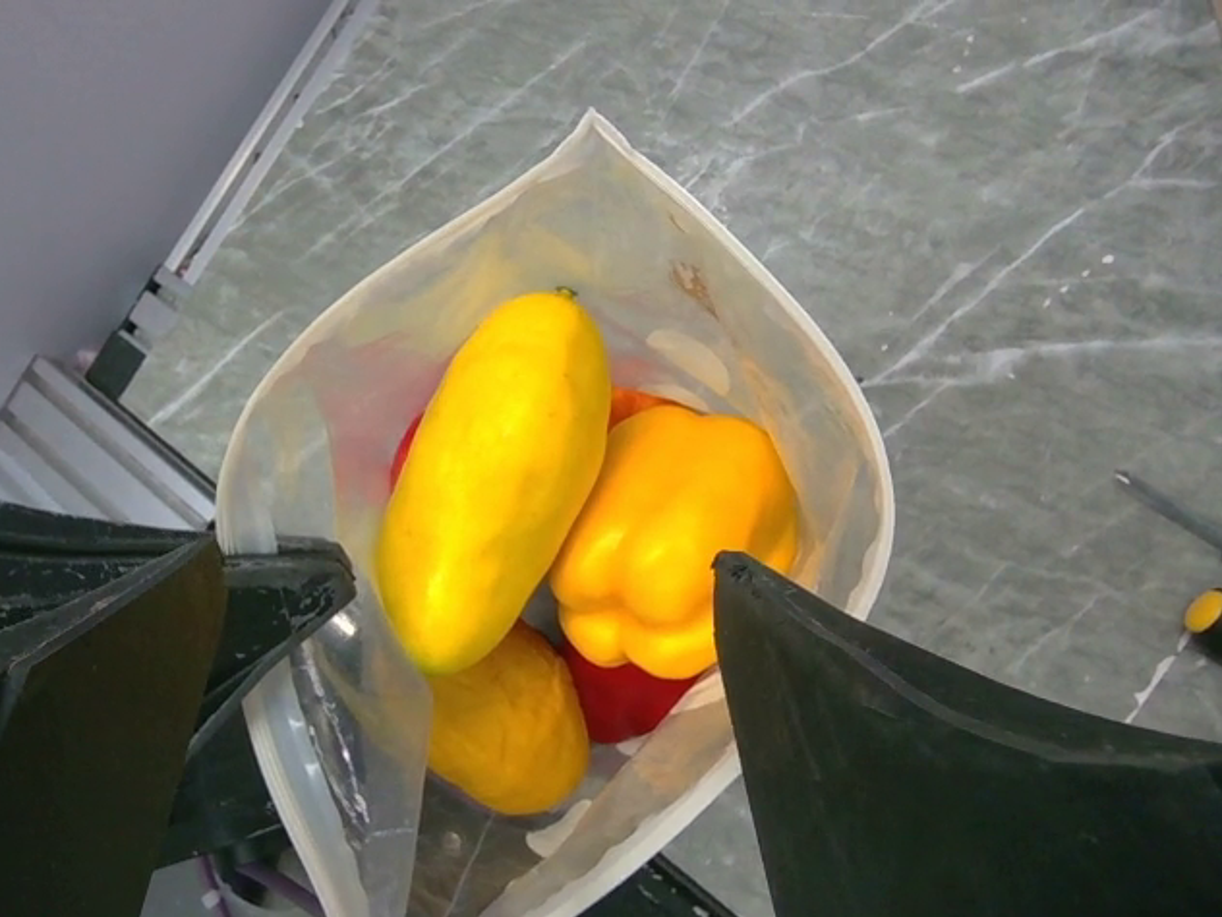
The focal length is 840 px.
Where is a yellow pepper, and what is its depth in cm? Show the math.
Pixel: (693, 498)
Opposite edges: (630, 662), (735, 419)
Size in pixels = √((735 − 630)² + (662 − 419)²) = 265 px
True size ≈ 8.3 cm
Distance = focal length × true size ÷ size in pixels = 840 × 8.3 ÷ 265 = 26.3 cm
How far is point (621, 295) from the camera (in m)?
0.240
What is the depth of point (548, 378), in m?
0.230
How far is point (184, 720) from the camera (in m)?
0.132
